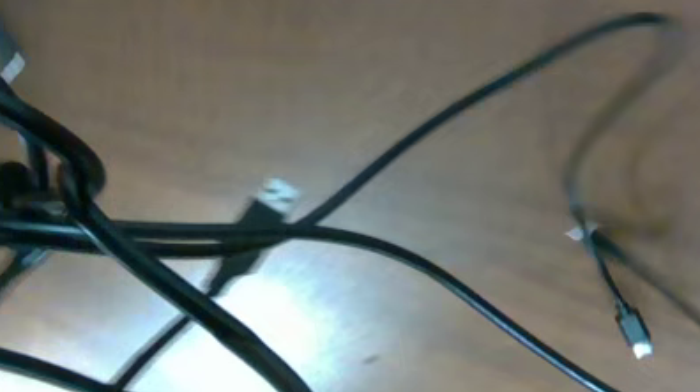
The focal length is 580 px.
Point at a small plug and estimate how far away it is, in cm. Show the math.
Position in the image: (631, 324)
Edges: (622, 306), (647, 356)
Apparent span = sqrt((647 - 622)**2 + (356 - 306)**2) = 56 px
True span ~ 2.7 cm
Distance = focal length * true span / apparent span = 580 * 2.7 / 56 = 28.0 cm
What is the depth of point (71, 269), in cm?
55.6
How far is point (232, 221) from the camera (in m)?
0.415
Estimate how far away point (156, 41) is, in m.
0.417
